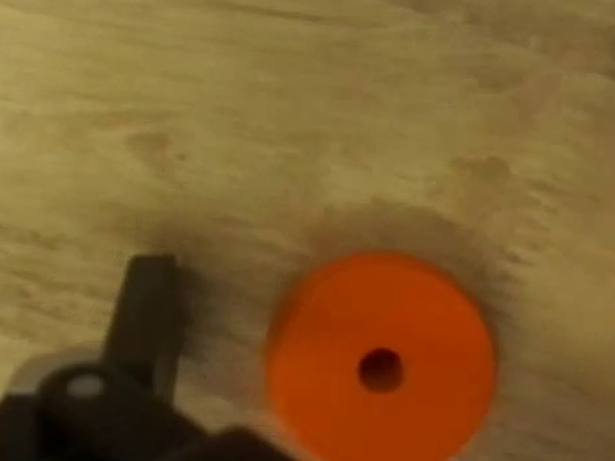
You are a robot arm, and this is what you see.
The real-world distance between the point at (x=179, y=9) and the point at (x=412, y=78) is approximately 3.9 centimeters.
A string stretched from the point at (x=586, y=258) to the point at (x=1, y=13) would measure 10.2 centimeters.
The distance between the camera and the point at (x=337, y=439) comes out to 15.7 centimeters.
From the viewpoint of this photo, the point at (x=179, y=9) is 14.9 centimeters away.
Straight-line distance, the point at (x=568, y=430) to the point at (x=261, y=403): 5.2 centimeters.
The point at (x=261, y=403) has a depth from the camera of 16.4 centimeters.
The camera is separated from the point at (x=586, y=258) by 16.3 centimeters.
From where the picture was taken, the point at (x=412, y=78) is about 15.4 centimeters away.
